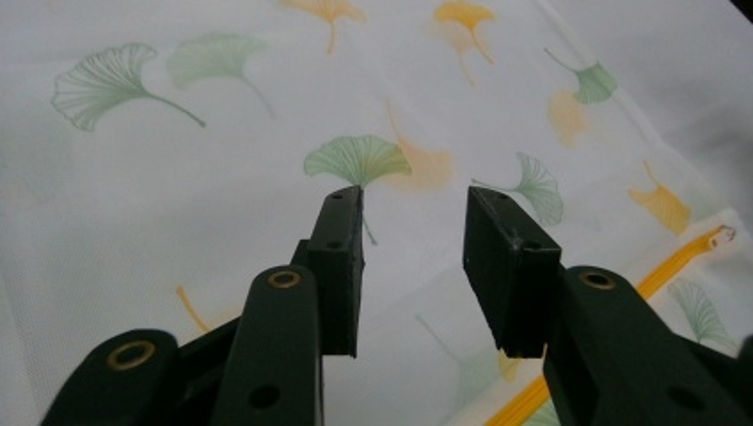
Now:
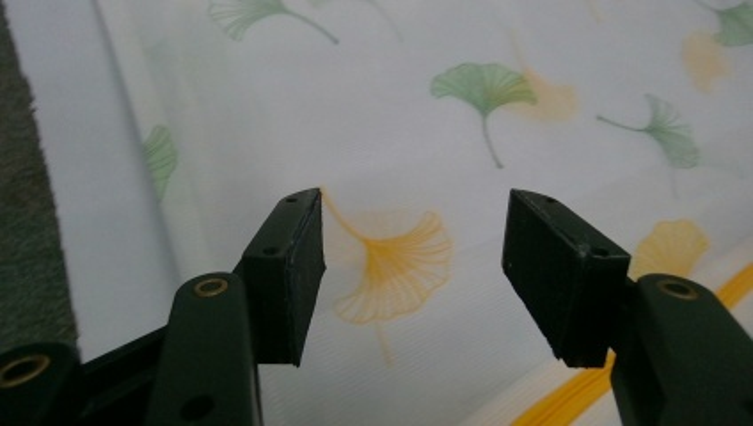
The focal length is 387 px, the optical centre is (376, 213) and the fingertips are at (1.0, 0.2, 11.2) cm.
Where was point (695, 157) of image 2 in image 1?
[561, 212]
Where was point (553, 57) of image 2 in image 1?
[428, 124]
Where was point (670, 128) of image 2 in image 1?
[539, 185]
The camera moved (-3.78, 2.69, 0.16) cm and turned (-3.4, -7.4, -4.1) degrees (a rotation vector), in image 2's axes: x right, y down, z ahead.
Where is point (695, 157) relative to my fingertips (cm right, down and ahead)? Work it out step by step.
In image 1: (561, 212)
Lens distortion: small
Corrected for the turn = (561, 212) rotated by (3.4, 7.4, 4.1) degrees = (627, 204)
Parallax in x = 627 - 695 = -68 px
Pixels from centre = 627 - 376 = 251 px
Depth = (focal length * move right - pixels from centre * move ahead) / parallax = (387 * (-3.78) - 251 * 0.16) / (-68) = (-1462.86 - 40.16) / (-68) = -1503.02 / (-68) = 22.1 cm
Right of the camera ≈ 18.4 cm
Down from the camera ≈ -3.3 cm
From the fingertips = (right, down, depth) - fingertips = (18.4, -3.3, 22.1) - (1.0, 0.2, 11.2) = (17.4, -3.5, 10.9) cm
Between the fingers? no
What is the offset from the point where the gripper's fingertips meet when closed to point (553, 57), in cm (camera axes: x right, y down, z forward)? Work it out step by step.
In image 1: (428, 124)
Lens distortion: small
Corrected for the turn = (428, 124) rotated by (3.4, 7.4, 4.1) degrees = (489, 103)
Parallax in x = 489 - 553 = -64 px
Pixels from centre = 489 - 376 = 113 px
Depth = (focal length * move right - pixels from centre * move ahead) / parallax = (387 * (-3.78) - 113 * 0.16) / (-64) = (-1462.86 - 18.08) / (-64) = -1480.94 / (-64) = 23.1 cm
Right of the camera = (x - centre x) * depth / focal length = (553 - 376) * 23.1 / 387 = 10.6 cm
Down from the camera = (y - centre y) * depth / focal length = (57 - 213) * 23.1 / 387 = -9.3 cm
From the fingertips = (right, down, depth) - fingertips = (10.6, -9.3, 23.1) - (1.0, 0.2, 11.2) = (9.6, -9.5, 11.9) cm
Between the fingers? no
